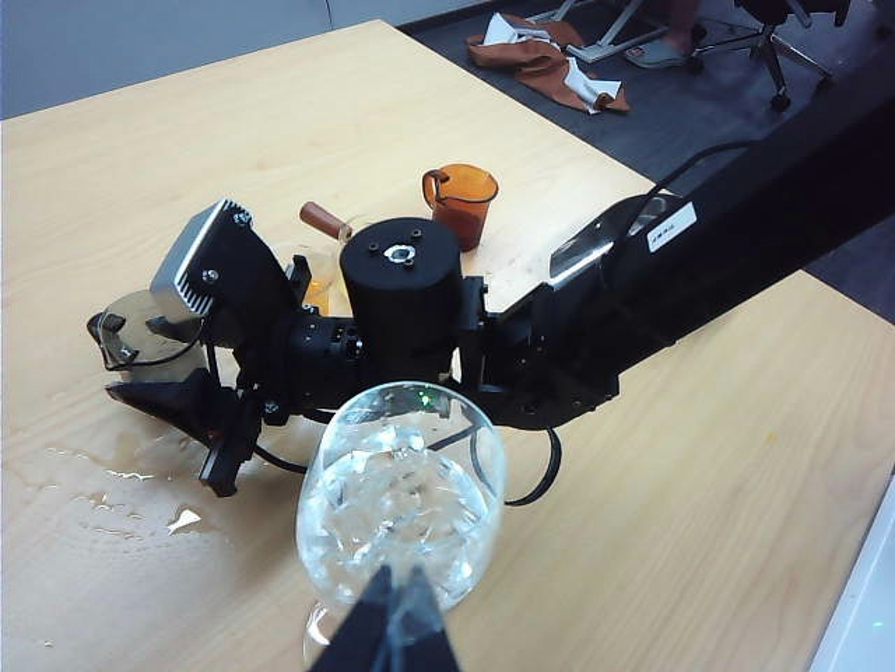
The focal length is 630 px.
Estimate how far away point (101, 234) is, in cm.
53.7
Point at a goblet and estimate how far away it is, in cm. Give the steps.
Position in the image: (403, 490)
Opposite edges: (296, 525), (500, 511)
Size in pixels = sqrt((500 - 296)**2 + (525 - 511)**2) = 204 px
True size ~ 7.5 cm
Depth = focal length * true size / size in pixels = 630 * 7.5 / 204 = 23.2 cm
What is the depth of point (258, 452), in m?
0.418
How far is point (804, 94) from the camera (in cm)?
274.5
